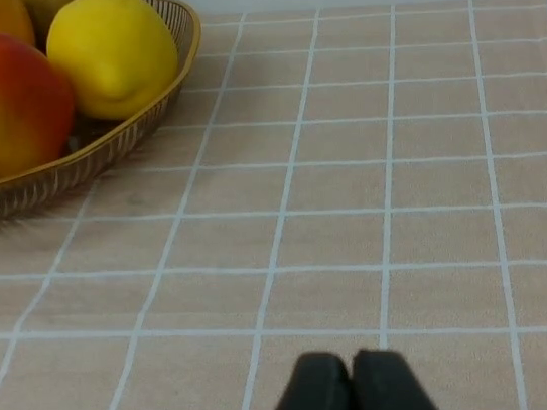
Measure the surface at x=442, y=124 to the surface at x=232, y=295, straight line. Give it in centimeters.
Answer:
15.6 cm
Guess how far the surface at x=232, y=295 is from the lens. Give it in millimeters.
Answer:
373 mm
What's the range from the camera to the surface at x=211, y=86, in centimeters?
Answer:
52.2 cm
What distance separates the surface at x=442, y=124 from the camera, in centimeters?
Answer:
46.0 cm
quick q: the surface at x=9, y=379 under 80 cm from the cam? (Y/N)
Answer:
Y
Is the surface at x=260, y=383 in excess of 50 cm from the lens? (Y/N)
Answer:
N
